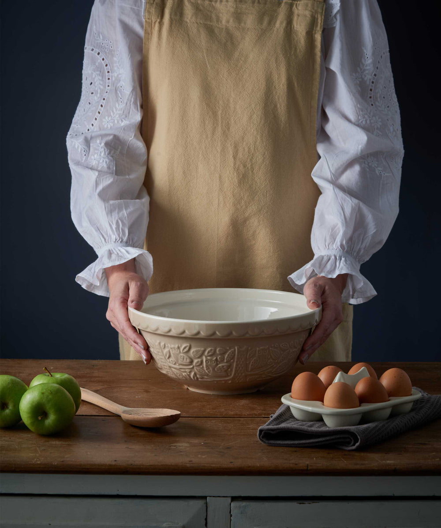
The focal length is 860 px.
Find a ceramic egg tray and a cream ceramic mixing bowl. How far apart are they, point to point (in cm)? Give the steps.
Ceramic egg tray: at (352, 413), depth ≈ 115.9 cm
Cream ceramic mixing bowl: at (225, 335), depth ≈ 124.6 cm
Offset in the image plane ≈ 19.6 cm
Depth offset = 124.6 - 115.9 = 8.7 cm
Distance = √(offset in the image plane² + depth offset²) = √(19.6² + 8.7²) = 21.4 cm
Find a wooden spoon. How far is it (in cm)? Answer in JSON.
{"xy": [134, 412], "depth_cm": 123.7}
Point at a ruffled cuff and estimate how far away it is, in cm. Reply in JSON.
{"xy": [333, 269], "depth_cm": 155.1}
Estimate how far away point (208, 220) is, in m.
1.726
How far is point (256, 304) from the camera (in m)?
1.539
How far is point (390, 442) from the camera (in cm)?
117.3
